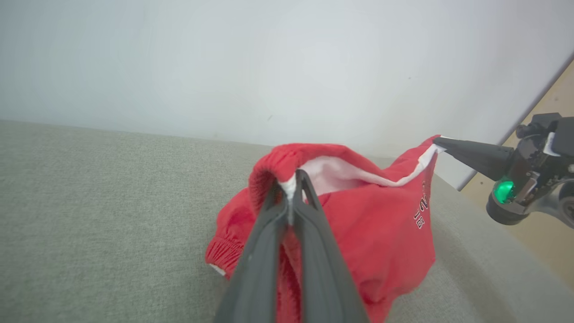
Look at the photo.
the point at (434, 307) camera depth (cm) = 22.7
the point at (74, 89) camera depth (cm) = 37.1
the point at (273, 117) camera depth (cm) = 55.6
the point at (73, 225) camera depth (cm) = 16.5
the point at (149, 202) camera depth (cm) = 20.8
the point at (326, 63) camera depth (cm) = 52.2
